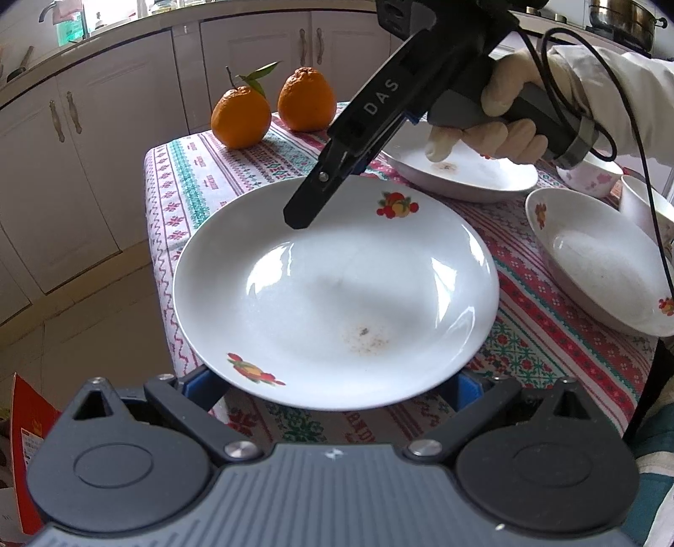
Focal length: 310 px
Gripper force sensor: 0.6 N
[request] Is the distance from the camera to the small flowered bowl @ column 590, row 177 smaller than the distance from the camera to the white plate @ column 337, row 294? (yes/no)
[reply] no
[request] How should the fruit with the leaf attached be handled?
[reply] Grip it gently around its sides.
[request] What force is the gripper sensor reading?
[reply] 0.6 N
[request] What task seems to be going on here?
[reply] Dishes are being picked up or moved at a table using hand-held grippers.
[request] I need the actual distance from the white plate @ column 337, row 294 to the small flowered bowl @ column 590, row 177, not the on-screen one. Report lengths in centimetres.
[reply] about 35.5 centimeters
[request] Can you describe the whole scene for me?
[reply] This is a kitchen with pale cabinets and a table covered by a colourful patterned cloth. White dishes with fruit decorations and two orange fruits are on or above the table. A gloved hand holds a black device marked DAS, and a dark gripper is at the bottom of the view.
